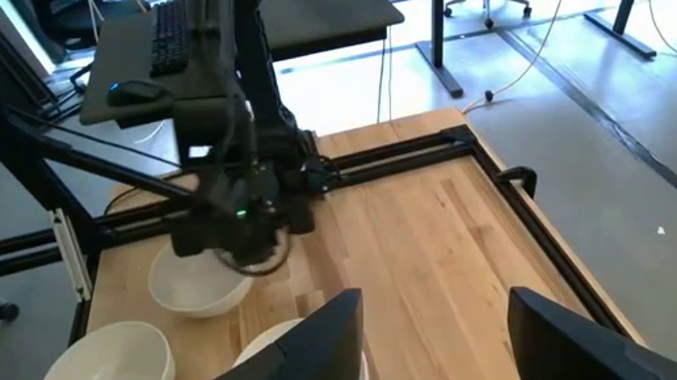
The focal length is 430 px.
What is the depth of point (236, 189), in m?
0.467
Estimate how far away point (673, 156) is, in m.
2.430
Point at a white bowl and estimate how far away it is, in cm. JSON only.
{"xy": [117, 362], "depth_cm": 58.3}
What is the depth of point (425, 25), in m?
3.535
